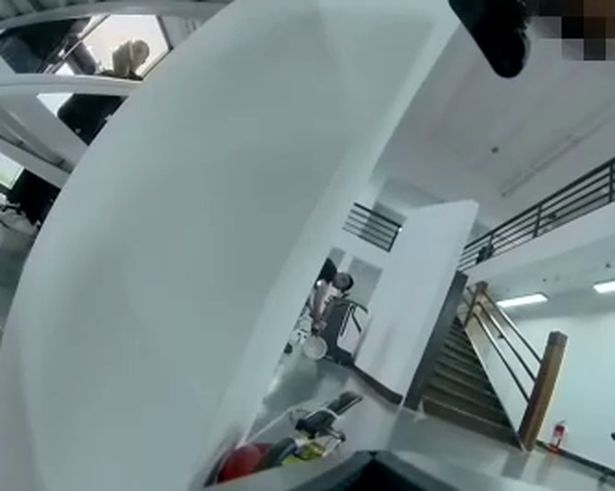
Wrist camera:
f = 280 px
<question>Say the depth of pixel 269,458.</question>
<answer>Estimated at 6.7 in.</answer>
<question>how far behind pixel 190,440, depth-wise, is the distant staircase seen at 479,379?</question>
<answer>The distant staircase seen at 479,379 is farther by 91.6 in.</answer>
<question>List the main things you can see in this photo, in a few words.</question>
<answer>white panels, stairs, railings, people, fire extinguisher, ceiling lights</answer>
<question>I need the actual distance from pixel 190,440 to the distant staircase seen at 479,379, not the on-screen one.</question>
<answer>Close to 132.4 in.</answer>
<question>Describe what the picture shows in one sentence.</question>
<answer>A tilted wide-angle view of an indoor space shows a large white surface in front, with a person bending over near some equipment, a staircase and a railed upper level beyond it, and another person at the upper left.</answer>
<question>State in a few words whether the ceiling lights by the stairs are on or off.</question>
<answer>switched on</answer>
